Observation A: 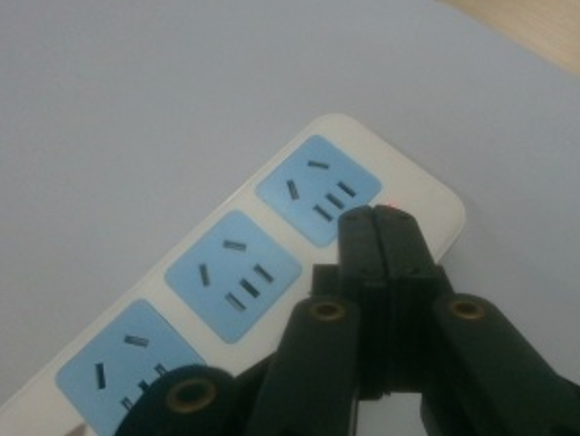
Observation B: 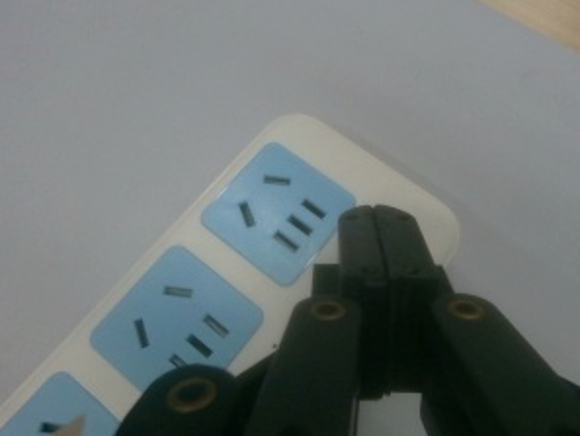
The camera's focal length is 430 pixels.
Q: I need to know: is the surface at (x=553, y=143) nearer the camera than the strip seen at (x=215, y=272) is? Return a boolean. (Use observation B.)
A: False
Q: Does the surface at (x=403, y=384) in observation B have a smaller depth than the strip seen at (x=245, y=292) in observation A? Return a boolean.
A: True
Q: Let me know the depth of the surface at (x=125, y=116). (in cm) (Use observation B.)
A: ~17.8cm.
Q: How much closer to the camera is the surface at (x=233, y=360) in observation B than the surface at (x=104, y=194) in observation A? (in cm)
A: 8.2cm.
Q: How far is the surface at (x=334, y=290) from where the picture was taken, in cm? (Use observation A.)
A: ~8.7cm.
